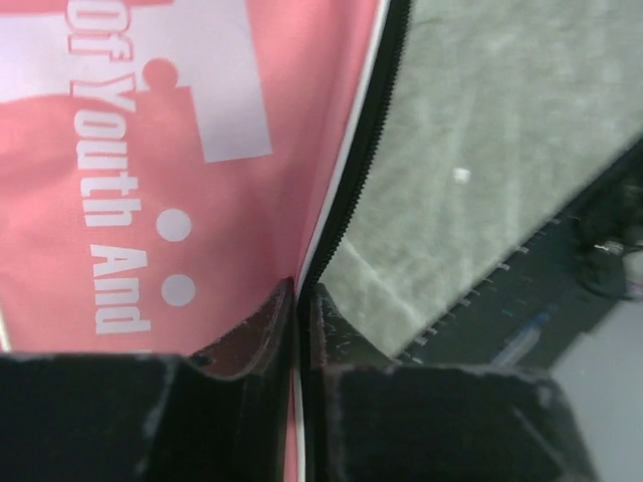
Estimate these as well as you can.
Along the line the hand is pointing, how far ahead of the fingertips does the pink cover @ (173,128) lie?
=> The gripper's remaining advance to be level with the pink cover @ (173,128) is 2.8 inches.
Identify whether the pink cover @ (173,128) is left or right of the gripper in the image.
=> Horizontally, the pink cover @ (173,128) is offset from the gripper to the left.
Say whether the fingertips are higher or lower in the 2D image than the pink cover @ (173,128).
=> The fingertips are lower in the 2D image.
